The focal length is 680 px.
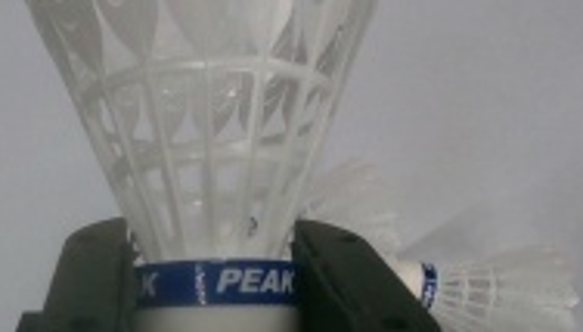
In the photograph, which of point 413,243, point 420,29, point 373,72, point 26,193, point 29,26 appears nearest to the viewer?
point 26,193

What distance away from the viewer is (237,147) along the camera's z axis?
88 millimetres

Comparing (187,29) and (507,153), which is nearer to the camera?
(187,29)

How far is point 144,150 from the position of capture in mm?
88

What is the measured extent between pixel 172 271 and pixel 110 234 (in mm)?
15

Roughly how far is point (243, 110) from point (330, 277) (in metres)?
0.025

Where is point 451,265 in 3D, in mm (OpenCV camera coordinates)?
(75, 49, 348)

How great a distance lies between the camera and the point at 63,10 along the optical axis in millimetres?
86

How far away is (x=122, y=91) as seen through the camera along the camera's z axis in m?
0.086

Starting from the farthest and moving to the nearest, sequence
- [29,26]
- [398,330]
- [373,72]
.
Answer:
[373,72] → [29,26] → [398,330]

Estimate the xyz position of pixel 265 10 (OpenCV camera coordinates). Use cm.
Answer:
(-0.4, -1.9, 8.4)

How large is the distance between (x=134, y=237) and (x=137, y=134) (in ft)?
0.051

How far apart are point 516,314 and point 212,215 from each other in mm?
273

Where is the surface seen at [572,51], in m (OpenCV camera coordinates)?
(0.175, -0.072, 0.490)

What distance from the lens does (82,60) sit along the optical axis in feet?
0.285

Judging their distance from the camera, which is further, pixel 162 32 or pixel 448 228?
pixel 448 228

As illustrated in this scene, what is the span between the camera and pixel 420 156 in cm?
40.0

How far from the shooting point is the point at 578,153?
457 mm

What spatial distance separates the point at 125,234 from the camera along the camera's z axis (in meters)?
0.097

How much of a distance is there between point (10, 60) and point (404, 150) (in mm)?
217

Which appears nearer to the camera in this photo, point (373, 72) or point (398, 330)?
point (398, 330)

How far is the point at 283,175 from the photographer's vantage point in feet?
0.301

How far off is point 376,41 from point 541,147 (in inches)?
4.70
